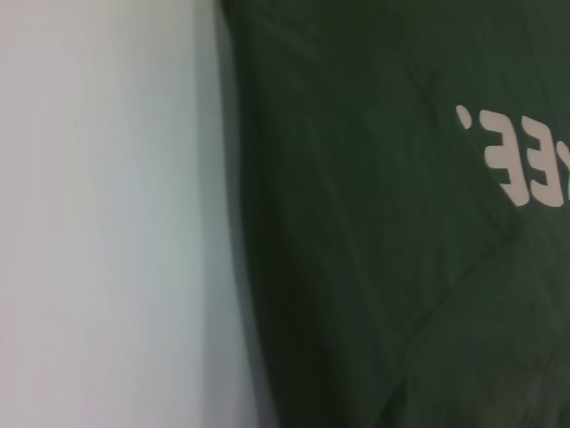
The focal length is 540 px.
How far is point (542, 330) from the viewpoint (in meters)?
0.27

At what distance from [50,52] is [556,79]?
0.992 ft

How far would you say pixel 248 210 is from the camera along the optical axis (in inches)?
7.58

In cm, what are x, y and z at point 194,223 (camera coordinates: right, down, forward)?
(-2.8, 0.2, 18.0)

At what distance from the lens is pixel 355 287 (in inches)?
7.74

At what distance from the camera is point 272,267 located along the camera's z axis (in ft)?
0.62

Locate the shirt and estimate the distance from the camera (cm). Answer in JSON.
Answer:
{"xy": [373, 267], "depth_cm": 20.6}

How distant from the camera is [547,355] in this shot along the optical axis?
26.7cm

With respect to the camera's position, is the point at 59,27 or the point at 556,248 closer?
the point at 59,27

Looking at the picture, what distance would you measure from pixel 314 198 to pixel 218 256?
0.138 ft

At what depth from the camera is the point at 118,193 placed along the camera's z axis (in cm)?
16.8

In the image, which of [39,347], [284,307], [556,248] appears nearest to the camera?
[39,347]

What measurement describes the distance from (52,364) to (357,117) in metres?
0.15

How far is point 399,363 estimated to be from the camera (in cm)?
20.1

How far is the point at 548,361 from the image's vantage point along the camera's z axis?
10.48 inches

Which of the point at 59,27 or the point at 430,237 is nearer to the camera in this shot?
the point at 59,27

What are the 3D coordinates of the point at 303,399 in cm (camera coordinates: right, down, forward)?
(0.8, 6.2, 18.5)

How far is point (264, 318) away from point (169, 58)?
0.10m
